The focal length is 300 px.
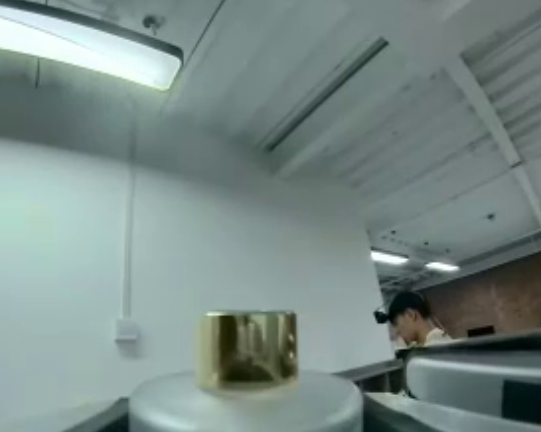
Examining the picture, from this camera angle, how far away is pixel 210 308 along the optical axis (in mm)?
1333

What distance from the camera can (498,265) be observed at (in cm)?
406.4

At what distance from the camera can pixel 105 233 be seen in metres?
1.18

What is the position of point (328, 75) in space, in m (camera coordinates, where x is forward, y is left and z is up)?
(1.526, -0.308, 0.741)

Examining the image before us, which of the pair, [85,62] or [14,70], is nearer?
[85,62]

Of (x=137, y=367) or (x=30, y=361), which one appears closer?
(x=30, y=361)

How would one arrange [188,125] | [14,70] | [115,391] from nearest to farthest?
1. [115,391]
2. [14,70]
3. [188,125]

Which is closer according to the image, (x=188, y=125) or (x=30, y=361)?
(x=30, y=361)

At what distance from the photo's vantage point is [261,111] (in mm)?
1737

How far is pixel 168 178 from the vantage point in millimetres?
1506

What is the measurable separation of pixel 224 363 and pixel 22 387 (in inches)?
46.86

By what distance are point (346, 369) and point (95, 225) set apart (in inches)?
64.89

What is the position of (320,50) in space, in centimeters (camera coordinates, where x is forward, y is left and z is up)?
(137.6, -24.6, 80.3)

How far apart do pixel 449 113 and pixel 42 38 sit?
2.18m

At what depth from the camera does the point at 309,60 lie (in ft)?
4.68

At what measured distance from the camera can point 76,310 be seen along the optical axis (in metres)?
0.97

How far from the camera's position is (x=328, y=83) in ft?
5.19

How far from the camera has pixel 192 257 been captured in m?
1.40

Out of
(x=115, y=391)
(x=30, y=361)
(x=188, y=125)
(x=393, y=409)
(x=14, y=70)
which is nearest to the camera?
(x=393, y=409)

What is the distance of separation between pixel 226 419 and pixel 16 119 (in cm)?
165.4

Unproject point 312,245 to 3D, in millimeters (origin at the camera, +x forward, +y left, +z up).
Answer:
(1989, -287, -196)

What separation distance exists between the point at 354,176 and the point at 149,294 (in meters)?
1.88

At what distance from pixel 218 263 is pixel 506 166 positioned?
2.71m
